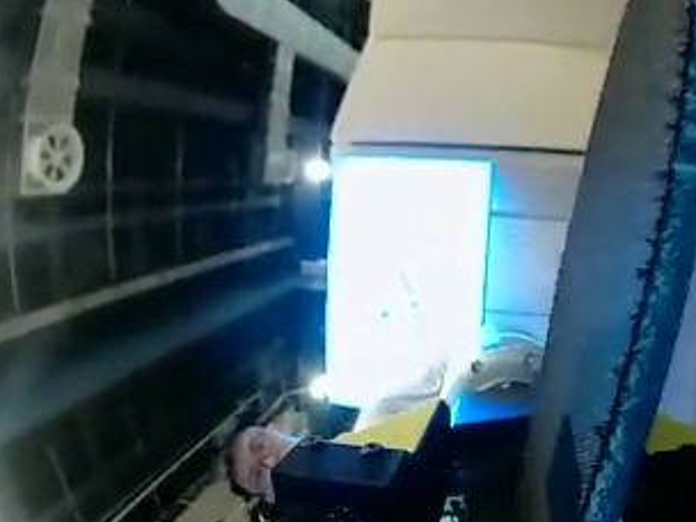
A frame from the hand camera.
### What is the distance between the camera and point 234,186 (m)? Number only.
5.68

### Judge whether point 383,14 lies more than 3.8 m away from the camera. (yes/no)
no

### Please compute the straight-line distance between point 177,337 and point 140,28. Measure in m. Number only.
3.23

### i need the depth for point 177,337
Measure in m. Number only.
5.33

### Can you tell how far point 211,90 is from the camera (m)? Number only.
5.08

